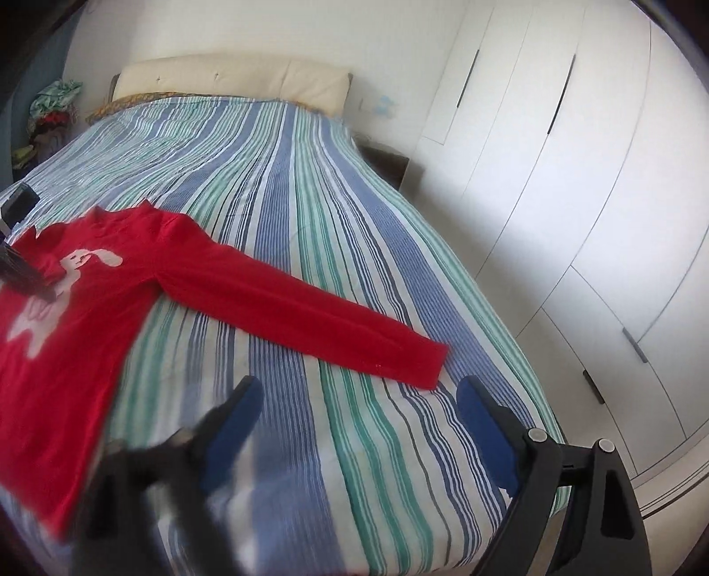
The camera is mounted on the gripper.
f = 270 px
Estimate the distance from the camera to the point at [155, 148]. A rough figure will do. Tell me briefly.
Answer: Depth: 70 cm.
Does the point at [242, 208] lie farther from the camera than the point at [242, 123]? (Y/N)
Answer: N
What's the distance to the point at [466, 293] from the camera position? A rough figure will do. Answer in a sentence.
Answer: The point at [466, 293] sits about 33 cm away.
